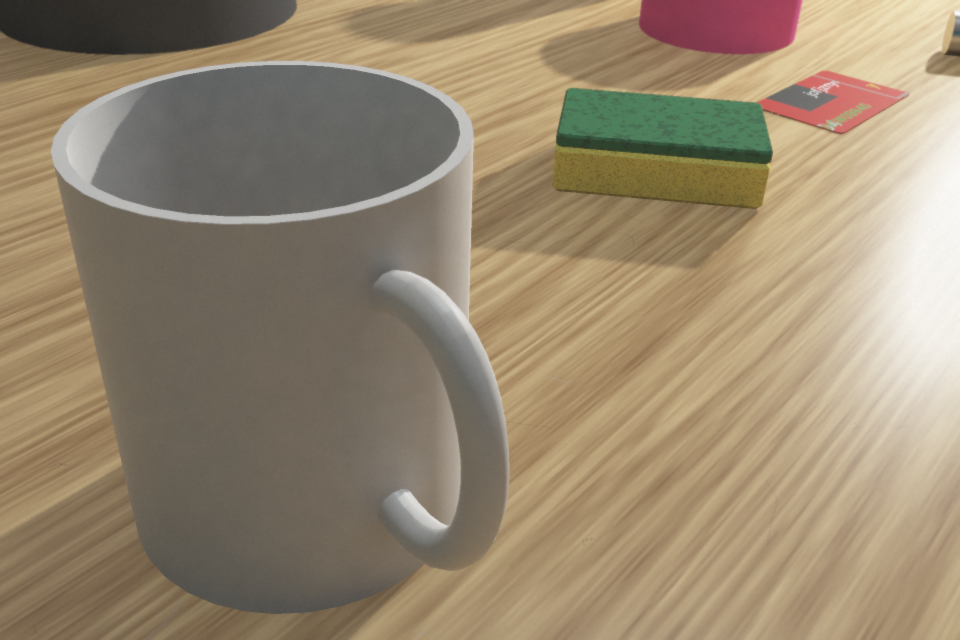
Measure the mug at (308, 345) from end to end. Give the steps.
Physical size ~ 14.0 cm
Opposite edges: (244, 63), (365, 597)
Size in pixels = sqrt((365 - 244)**2 + (597 - 63)**2) = 548 px
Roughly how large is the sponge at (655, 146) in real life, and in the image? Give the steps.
Physical size ~ 9.2 cm
Opposite edges: (556, 137), (771, 157)
Size in pixels = sqrt((771 - 556)**2 + (157 - 137)**2) = 216 px
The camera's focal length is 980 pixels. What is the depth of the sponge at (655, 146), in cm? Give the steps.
Depth = focal length * physical size / size in pixels = 980 * 9.2 / 216 = 41.7 cm
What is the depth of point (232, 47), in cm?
59.8
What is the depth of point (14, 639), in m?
0.233
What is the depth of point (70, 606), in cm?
24.2
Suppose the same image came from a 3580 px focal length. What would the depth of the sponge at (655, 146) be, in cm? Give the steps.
Depth = focal length * physical size / size in pixels = 3580 * 9.2 / 216 = 152.5 cm
